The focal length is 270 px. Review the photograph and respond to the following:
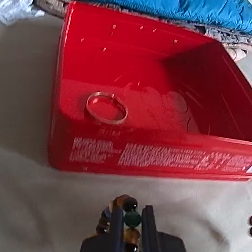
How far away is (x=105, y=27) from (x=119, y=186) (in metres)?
0.241

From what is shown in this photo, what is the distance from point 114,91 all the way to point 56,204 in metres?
0.175

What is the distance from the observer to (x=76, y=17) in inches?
14.14

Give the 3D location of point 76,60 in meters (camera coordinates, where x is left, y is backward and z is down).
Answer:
(0.068, -0.369, -0.091)

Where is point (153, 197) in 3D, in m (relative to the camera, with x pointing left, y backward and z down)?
(-0.026, -0.253, 0.068)

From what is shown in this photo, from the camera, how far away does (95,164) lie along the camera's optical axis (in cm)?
24.0

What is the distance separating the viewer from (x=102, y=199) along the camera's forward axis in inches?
9.28

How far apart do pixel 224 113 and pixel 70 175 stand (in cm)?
25.1

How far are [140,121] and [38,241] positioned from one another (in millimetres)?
184

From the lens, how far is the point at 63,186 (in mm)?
232

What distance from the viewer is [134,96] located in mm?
353

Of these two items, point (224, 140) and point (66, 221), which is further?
point (224, 140)

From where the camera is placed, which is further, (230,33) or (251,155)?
(230,33)

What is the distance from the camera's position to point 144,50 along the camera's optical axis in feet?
1.385

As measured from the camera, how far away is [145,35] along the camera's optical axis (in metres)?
0.403

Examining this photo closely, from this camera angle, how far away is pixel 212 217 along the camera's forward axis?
0.847 feet

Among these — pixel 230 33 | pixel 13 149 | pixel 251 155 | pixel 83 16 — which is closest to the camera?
pixel 13 149
